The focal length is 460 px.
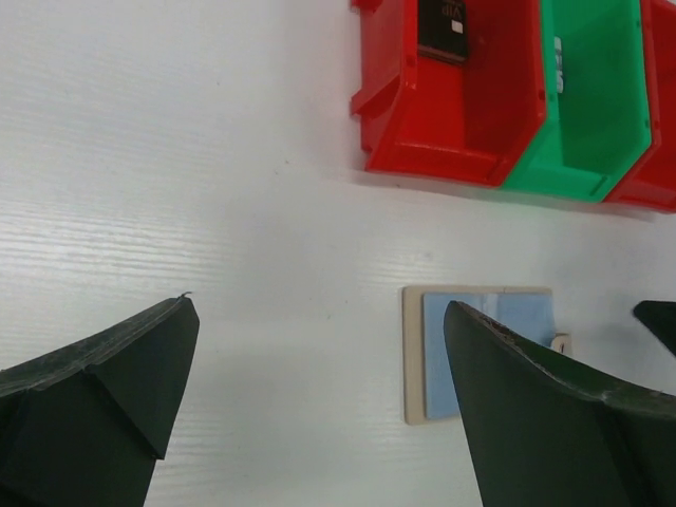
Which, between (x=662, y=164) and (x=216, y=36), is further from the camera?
(x=662, y=164)

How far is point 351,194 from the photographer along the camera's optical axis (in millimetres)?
341

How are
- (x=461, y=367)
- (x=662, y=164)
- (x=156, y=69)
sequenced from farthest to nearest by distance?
(x=662, y=164)
(x=156, y=69)
(x=461, y=367)

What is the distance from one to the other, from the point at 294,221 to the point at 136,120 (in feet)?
0.386

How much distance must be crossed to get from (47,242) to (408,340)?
0.811ft

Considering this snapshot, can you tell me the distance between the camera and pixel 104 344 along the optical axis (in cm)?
9.9

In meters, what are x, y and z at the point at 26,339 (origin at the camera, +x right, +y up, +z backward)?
(-0.170, -0.047, -0.245)

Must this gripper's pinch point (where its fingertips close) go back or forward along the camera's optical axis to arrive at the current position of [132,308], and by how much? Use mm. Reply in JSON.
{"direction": "forward", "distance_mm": 120}

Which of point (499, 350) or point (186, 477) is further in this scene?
point (186, 477)

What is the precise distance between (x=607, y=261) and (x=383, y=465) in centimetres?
30.4

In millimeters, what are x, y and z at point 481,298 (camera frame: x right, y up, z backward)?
(118, -37, -378)

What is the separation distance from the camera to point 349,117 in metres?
0.347

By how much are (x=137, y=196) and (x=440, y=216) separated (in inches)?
8.95

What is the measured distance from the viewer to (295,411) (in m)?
0.304

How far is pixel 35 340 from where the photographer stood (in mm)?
246

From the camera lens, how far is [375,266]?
1.125 feet

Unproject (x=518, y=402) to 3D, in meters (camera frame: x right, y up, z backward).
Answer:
(0.035, -0.029, -0.089)

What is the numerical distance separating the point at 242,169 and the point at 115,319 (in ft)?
0.404

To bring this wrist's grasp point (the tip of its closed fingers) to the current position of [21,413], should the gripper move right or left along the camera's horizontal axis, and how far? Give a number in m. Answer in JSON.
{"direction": "left", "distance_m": 0.040}

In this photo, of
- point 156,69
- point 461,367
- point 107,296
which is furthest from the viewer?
point 156,69

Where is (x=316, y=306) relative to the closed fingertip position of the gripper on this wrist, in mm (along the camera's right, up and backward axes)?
(-9, -19, -170)

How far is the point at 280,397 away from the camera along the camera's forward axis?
301 mm

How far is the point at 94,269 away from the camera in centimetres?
26.3

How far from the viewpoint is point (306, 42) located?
1.113 feet

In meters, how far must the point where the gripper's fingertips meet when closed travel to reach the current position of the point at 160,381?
0.053

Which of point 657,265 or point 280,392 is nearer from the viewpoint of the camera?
point 280,392

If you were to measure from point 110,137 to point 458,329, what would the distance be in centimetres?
24.2
